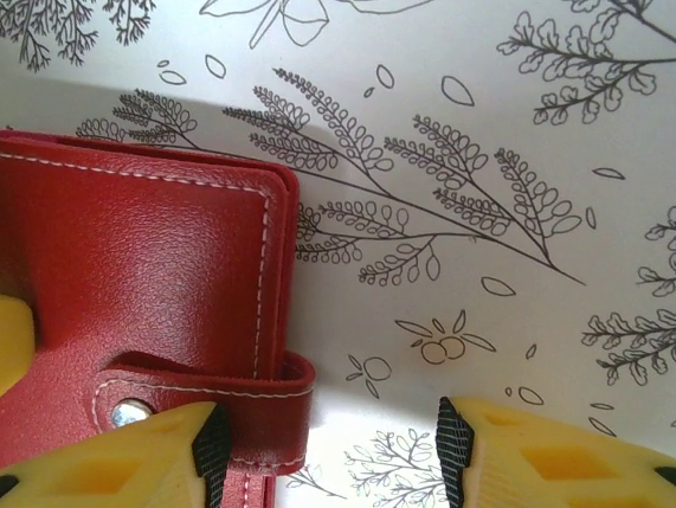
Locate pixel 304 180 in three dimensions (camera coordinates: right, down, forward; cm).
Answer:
(-0.7, -1.5, 9.3)

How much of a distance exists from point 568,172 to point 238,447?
8.2cm

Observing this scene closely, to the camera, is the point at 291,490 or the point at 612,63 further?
the point at 291,490

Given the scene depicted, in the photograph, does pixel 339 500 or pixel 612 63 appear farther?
pixel 339 500

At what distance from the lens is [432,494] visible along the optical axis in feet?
0.34

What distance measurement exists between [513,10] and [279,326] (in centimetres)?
7.0

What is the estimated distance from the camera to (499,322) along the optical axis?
0.297 feet

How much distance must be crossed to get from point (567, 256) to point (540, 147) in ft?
0.07

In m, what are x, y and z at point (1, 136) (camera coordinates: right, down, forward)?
(-0.070, -0.024, 0.093)

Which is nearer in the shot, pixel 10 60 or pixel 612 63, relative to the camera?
pixel 612 63

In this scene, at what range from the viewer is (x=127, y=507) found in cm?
5.6

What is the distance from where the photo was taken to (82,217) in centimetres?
8.7

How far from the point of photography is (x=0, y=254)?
0.10 metres

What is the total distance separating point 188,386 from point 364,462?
0.146 feet

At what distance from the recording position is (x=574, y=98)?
0.253 ft

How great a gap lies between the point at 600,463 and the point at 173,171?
82 millimetres

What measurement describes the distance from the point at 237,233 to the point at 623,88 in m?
0.07

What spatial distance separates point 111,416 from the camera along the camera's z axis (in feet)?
0.31

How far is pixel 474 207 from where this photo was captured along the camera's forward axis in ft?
0.28

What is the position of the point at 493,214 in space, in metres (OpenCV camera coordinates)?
(0.029, -0.007, 0.086)

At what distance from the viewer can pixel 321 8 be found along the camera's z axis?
3.29 inches
